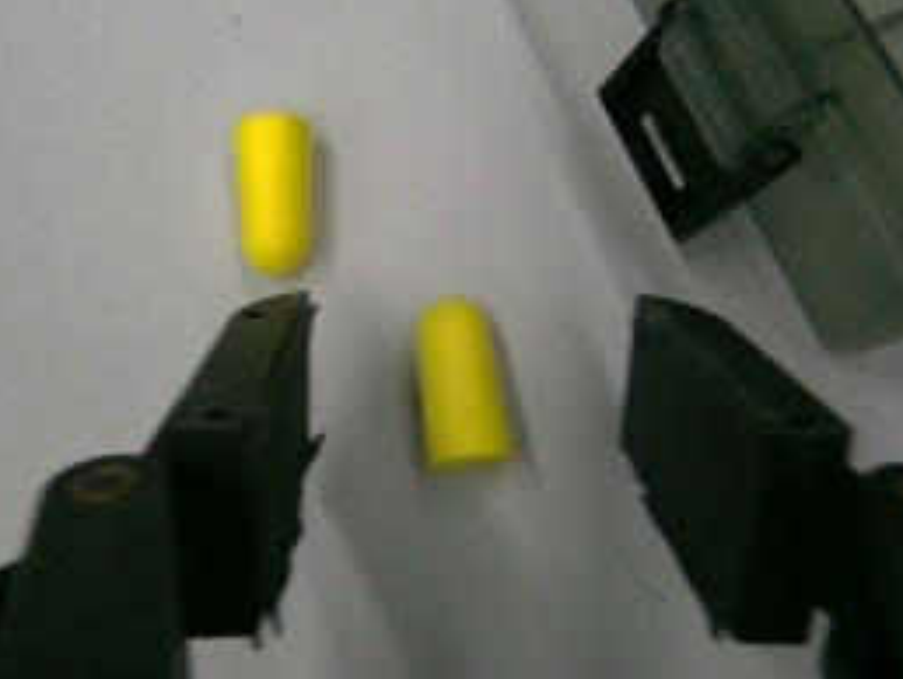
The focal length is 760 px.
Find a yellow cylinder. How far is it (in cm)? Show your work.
Position in the image: (463, 414)
Edges: (450, 298), (471, 465)
Span in the image = sqrt((471 - 450)**2 + (465 - 298)**2) = 168 px
Physical span ~ 2.4 cm
Depth = focal length * physical span / span in the image = 760 * 2.4 / 168 = 10.9 cm
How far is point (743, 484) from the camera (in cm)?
6.6
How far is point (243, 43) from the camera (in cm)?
13.3
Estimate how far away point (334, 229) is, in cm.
12.4
